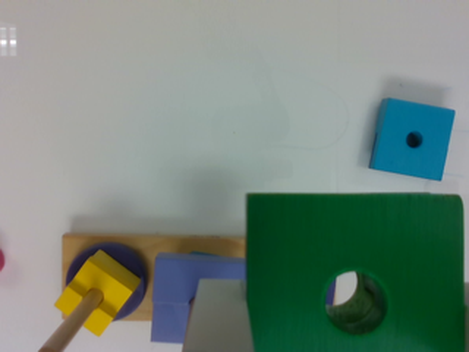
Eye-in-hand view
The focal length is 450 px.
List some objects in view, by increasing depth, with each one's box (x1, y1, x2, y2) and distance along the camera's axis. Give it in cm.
purple block: [151, 254, 246, 343], 38.1 cm
blue cube block: [151, 302, 191, 343], 39.4 cm
yellow block: [56, 251, 141, 336], 40.6 cm
purple disc: [66, 242, 148, 320], 43.3 cm
wooden stacking toy base: [62, 233, 245, 321], 45.0 cm
blue cube block: [369, 98, 454, 180], 45.4 cm

